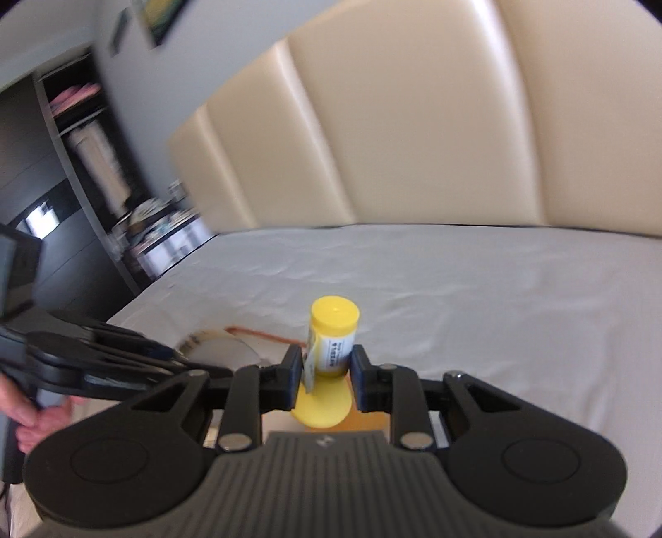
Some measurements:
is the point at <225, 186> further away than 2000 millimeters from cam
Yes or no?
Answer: No.
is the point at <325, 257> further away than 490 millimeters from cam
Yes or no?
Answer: Yes.
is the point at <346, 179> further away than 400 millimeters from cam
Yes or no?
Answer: Yes.
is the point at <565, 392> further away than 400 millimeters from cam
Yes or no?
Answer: No.
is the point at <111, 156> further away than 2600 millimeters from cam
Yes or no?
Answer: No.
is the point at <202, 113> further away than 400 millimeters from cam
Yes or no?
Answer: Yes.
